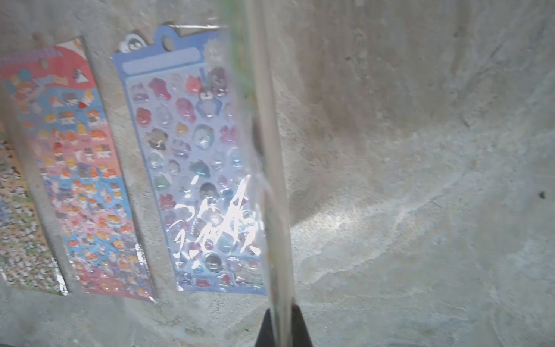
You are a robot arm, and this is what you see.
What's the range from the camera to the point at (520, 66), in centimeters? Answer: 13 centimeters or so.
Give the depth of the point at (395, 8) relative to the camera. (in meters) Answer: It's roughly 0.13 meters from the lens.
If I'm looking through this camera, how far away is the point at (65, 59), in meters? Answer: Close to 0.20 meters.
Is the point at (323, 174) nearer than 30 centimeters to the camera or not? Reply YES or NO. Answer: YES
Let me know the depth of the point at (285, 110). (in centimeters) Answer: Close to 17 centimeters.
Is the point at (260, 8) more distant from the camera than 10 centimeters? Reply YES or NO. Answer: YES
